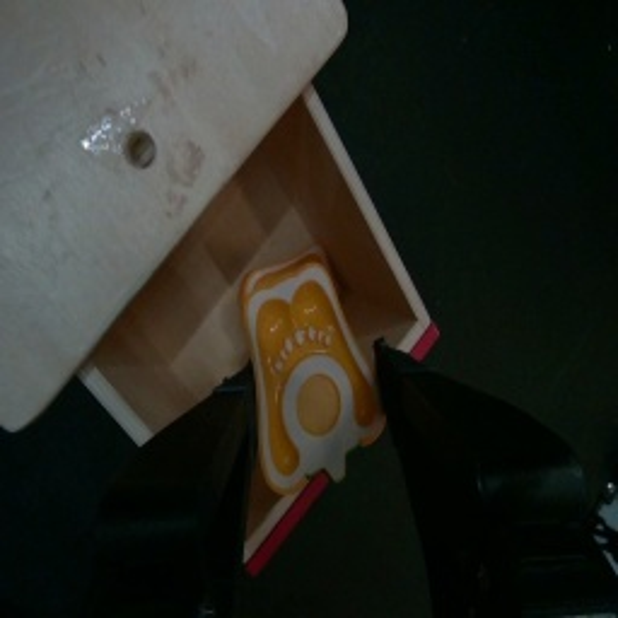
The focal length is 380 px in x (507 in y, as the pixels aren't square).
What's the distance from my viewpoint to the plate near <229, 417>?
Not in frame.

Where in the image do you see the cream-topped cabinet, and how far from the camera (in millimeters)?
<146, 133>, 100 mm

